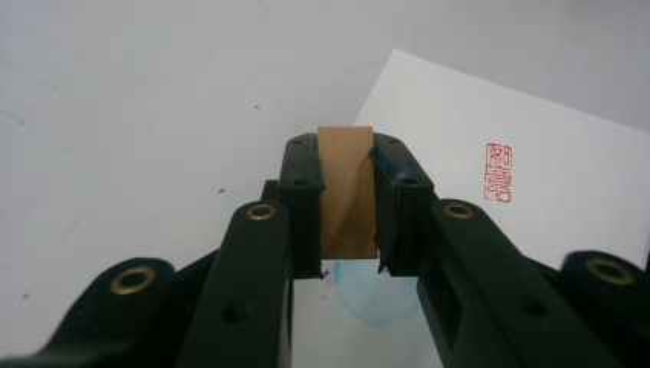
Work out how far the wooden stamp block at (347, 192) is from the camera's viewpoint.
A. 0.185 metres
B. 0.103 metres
B
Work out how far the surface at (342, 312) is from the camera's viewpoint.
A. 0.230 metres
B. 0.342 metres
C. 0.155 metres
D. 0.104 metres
C
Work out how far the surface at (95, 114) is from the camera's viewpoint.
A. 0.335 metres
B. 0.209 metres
B
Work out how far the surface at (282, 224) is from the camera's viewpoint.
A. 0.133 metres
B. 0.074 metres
B
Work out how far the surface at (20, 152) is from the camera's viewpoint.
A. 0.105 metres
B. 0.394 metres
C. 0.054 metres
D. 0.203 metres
D
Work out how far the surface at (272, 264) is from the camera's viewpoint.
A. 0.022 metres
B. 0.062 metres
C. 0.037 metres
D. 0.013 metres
B
